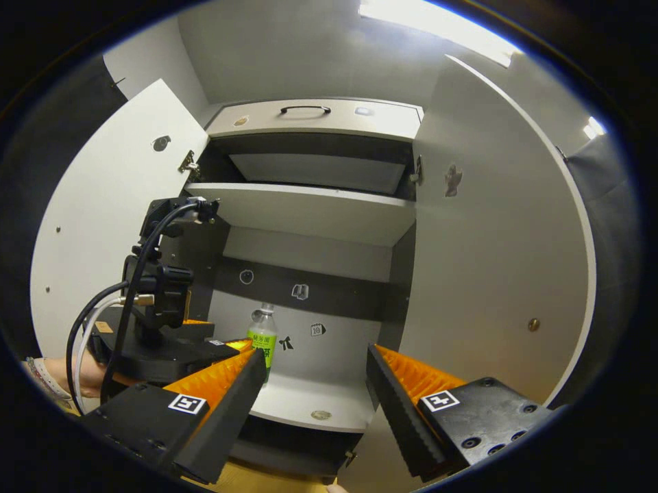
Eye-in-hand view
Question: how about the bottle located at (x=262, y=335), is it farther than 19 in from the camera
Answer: no

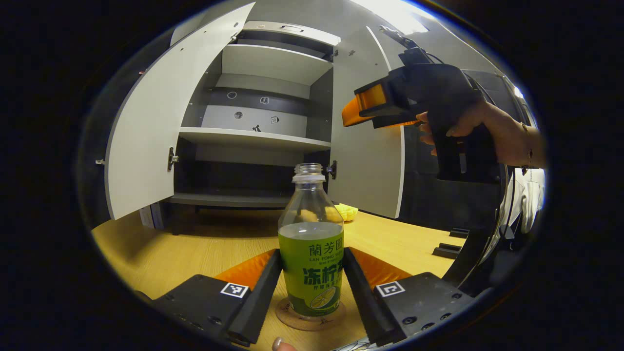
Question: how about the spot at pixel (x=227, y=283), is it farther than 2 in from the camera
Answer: yes

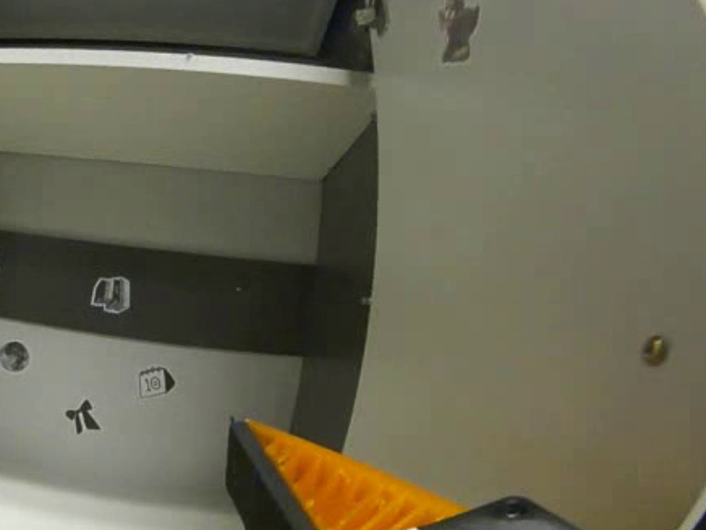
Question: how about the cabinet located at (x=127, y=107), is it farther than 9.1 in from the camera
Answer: yes

